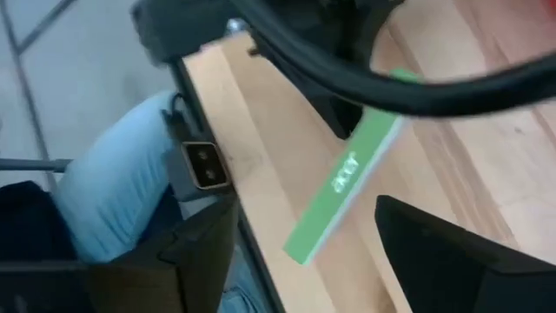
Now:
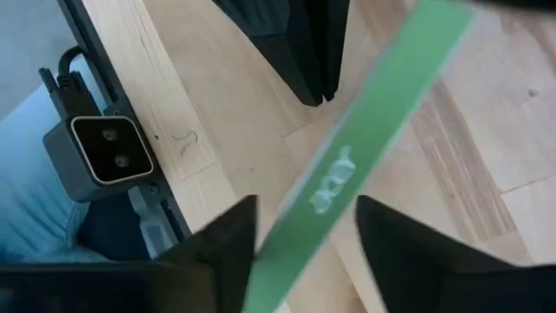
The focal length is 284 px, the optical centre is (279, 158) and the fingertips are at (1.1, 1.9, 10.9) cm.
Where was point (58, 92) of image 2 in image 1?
[172, 125]
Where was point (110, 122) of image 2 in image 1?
[203, 146]
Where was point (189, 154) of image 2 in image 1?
[254, 171]
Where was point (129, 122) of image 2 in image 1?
[213, 146]
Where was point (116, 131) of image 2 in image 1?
[206, 153]
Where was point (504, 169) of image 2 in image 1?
[499, 187]
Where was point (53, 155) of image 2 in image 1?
[169, 166]
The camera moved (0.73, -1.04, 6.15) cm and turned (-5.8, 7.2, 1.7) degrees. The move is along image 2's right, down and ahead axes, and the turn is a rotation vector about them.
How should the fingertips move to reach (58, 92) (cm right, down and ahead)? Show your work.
In image 1: (172, 125)
Lens distortion: small
Without the rotation = (172, 125) rotated by (5.8, -7.2, -1.7) degrees = (125, 97)
Disparity in x = 125 − 58 = 67 px
Pixels from centre = 125 − 279 = -154 px
Depth = (focal length × move right − pixels from centre × move ahead) / disparity = (284 × 0.73 − (-154) × 6.15) / 67 = (207.32 − (-947.1)) / 67 = 1154.42 / 67 = 17.2 cm
Right of the camera ≈ -13.6 cm
Down from the camera ≈ -4.1 cm
Offset = (right, down, depth) − fingertips = (-13.6, -4.1, 17.2) − (1.1, 1.9, 10.9) = (-14.7, -6.0, 6.3) cm
If I closed now, would that point be between the fingertips? no
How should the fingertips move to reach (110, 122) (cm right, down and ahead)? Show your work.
In image 1: (203, 146)
Lens distortion: small
Without the rotation = (203, 146) rotated by (5.8, -7.2, -1.7) degrees = (161, 119)
Disparity in x = 161 − 110 = 51 px
Pixels from centre = 161 − 279 = -118 px
Depth = (focal length × move right − pixels from centre × move ahead) / disparity = (284 × 0.73 − (-118) × 6.15) / 51 = (207.32 − (-725.7)) / 51 = 933.02 / 51 = 18.3 cm
Right of the camera = (x − centre x) × depth / focal length = (110 − 279) × 18.3 / 284 = -10.9 cm
Down from the camera = (y − centre y) × depth / focal length = (122 − 158) × 18.3 / 284 = -2.3 cm
Offset = (right, down, depth) − fingertips = (-10.9, -2.3, 18.3) − (1.1, 1.9, 10.9) = (-12.0, -4.2, 7.4) cm
If I closed now, would that point be between the fingertips? no
